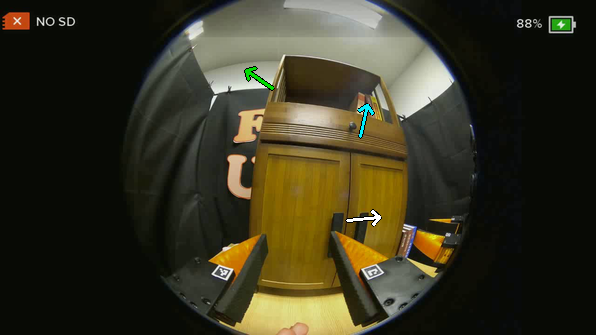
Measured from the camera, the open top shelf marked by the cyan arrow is 66.0cm away.
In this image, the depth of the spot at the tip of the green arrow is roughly 161.4cm.
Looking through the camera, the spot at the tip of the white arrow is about 39.4cm away.
